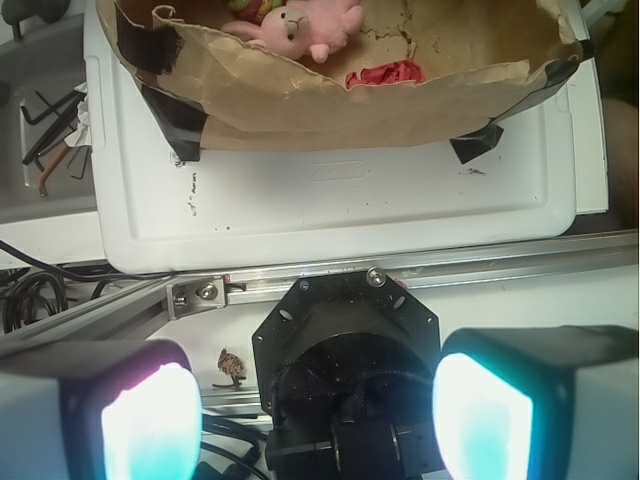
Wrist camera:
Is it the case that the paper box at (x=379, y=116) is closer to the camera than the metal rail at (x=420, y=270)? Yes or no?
yes
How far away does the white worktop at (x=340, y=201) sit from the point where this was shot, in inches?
about 11.4 in
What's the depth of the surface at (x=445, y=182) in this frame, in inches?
about 11.3 in
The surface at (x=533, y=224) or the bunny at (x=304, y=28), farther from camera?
the surface at (x=533, y=224)
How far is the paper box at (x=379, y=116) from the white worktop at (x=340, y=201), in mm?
about 118 mm
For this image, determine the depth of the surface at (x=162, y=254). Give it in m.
about 0.292 m
